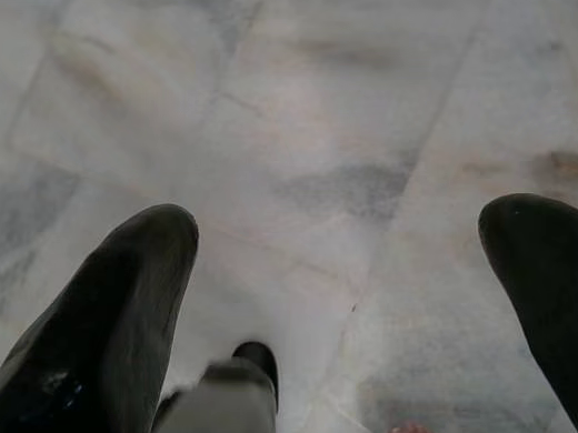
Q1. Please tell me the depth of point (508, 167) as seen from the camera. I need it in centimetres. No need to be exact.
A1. 67

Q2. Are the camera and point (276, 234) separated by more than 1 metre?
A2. nope

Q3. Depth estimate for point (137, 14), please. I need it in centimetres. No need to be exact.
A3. 68

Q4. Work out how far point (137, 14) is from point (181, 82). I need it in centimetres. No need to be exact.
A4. 13

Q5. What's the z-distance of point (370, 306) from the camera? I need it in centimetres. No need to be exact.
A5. 64

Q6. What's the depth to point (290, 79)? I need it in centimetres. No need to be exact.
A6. 67

